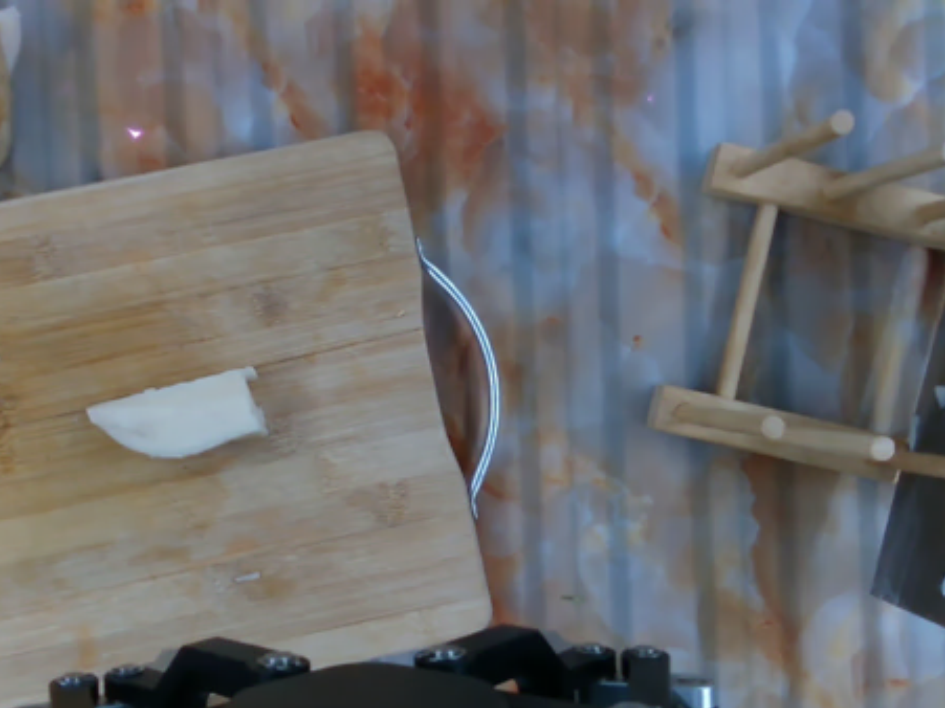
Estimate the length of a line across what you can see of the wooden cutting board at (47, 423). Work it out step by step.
Real size ~ 21.3 cm
Edges: (2, 205), (98, 668)
Size in pixels = sqrt((98 - 2)**2 + (668 - 205)**2) = 473 px
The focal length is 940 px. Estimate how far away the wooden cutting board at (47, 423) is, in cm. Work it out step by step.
Depth = focal length * real size / size in pixels = 940 * 21.3 / 473 = 42.3 cm
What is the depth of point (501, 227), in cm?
44.9
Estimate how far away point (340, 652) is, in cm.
43.4
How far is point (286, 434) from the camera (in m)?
0.430
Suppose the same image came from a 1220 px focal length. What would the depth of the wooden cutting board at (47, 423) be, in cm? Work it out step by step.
Depth = focal length * real size / size in pixels = 1220 * 21.3 / 473 = 54.9 cm
